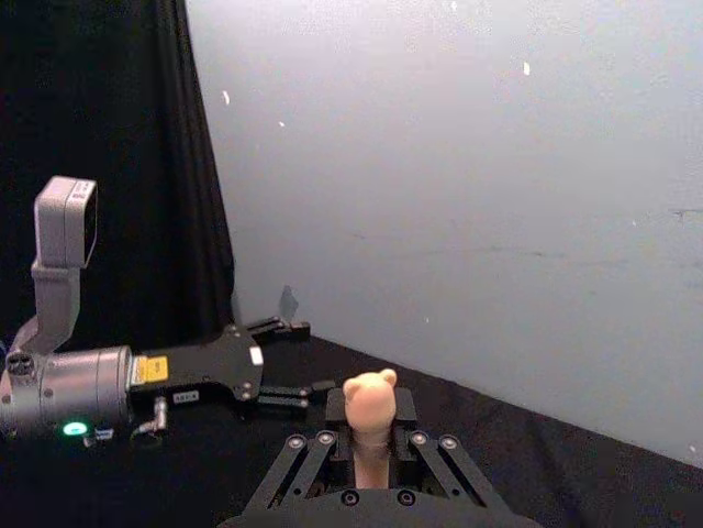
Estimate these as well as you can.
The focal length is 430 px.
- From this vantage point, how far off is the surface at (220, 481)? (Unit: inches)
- 16.1 in
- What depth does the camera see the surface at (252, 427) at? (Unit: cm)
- 49.7 cm
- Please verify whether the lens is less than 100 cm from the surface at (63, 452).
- yes
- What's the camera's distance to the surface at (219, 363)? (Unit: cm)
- 33.4 cm
